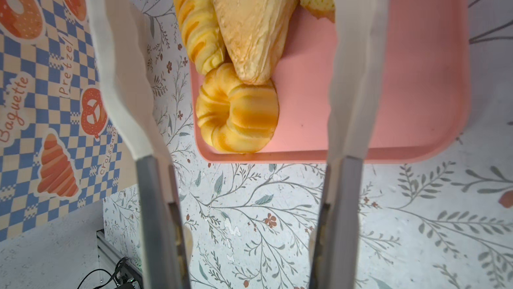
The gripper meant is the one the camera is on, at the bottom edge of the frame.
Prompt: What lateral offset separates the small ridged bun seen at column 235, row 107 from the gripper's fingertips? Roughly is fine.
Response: It's 1 centimeter to the left.

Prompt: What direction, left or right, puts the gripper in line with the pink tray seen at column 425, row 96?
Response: My answer: right.

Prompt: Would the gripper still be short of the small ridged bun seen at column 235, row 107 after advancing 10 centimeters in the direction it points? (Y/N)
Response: Y.

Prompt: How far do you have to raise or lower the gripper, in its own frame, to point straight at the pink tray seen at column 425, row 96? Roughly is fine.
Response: Go 5 centimeters up.

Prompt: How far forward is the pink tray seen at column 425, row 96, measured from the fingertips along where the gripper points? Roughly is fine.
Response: I'd say 8 centimeters.

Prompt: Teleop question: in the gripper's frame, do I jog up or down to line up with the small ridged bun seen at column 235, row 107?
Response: Shift up.

